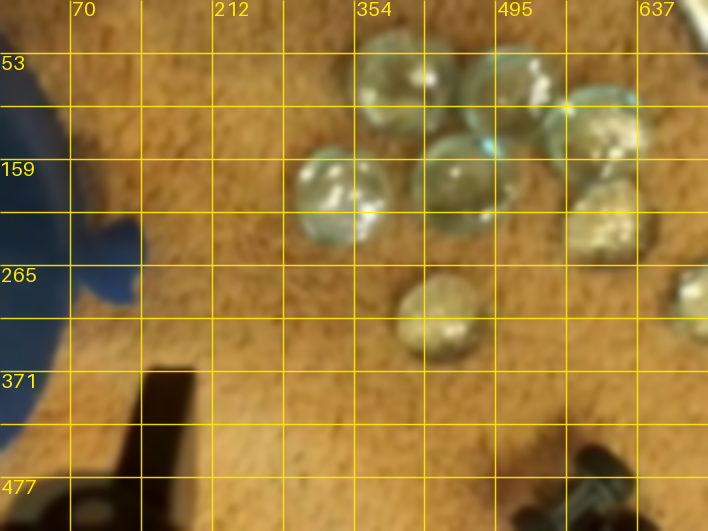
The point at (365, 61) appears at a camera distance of 196 mm.
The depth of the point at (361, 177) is 202 mm.
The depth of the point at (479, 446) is 225 mm.
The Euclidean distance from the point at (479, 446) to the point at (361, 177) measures 64 mm.
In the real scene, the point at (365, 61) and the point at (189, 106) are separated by 33 mm, point to point.
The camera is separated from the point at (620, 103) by 204 mm.
